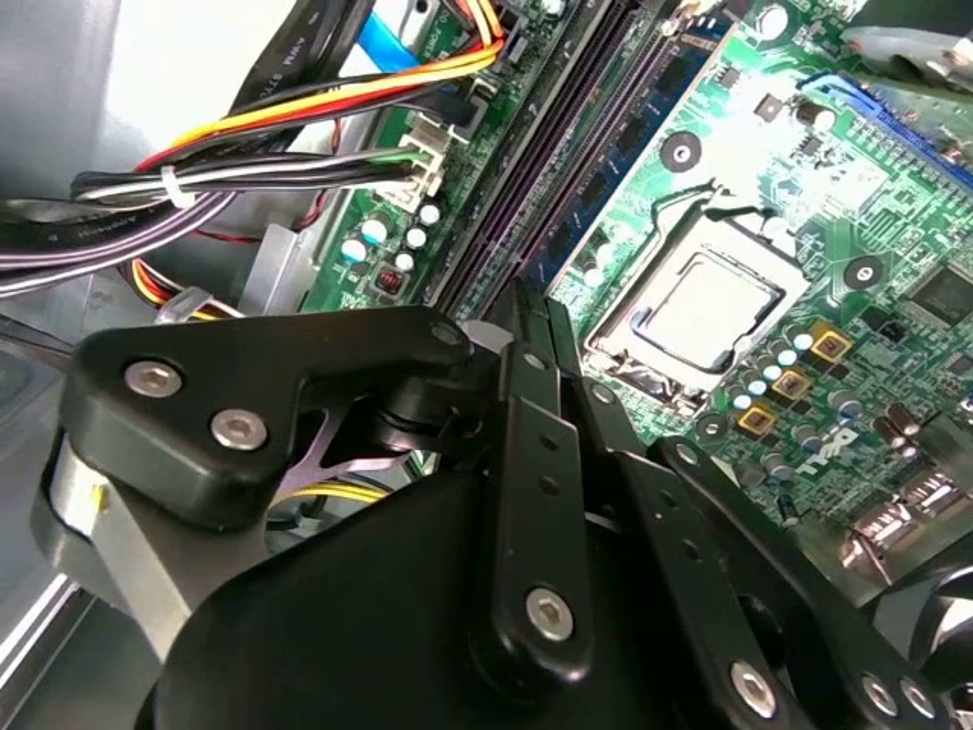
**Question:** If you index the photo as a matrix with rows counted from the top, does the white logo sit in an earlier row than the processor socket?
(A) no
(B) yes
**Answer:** (A)

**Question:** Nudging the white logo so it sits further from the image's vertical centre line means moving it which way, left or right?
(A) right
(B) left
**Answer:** (A)

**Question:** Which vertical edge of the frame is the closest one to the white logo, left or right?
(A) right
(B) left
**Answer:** (A)

